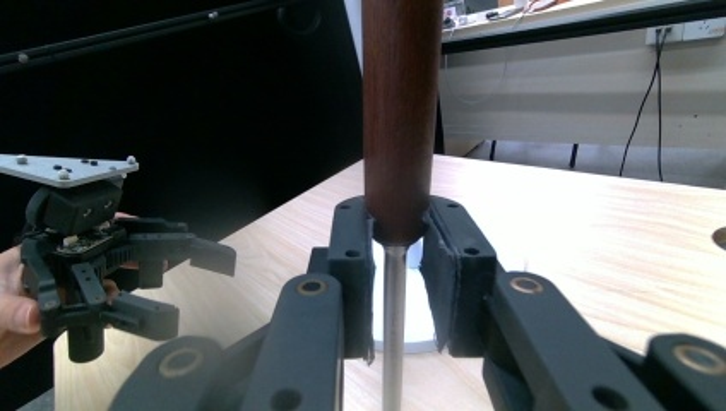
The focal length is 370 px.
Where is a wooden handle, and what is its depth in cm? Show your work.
Pixel: (401, 184)
Opposite edges: (365, 122), (434, 122)
Size in the image = 434 − 365 = 69 px
Physical size ≈ 1.4 cm
Distance = focal length × physical size / size in the image = 370 × 1.4 / 69 = 7.5 cm
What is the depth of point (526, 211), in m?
0.44
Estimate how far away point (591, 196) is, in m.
0.43
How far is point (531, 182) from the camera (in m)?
0.49
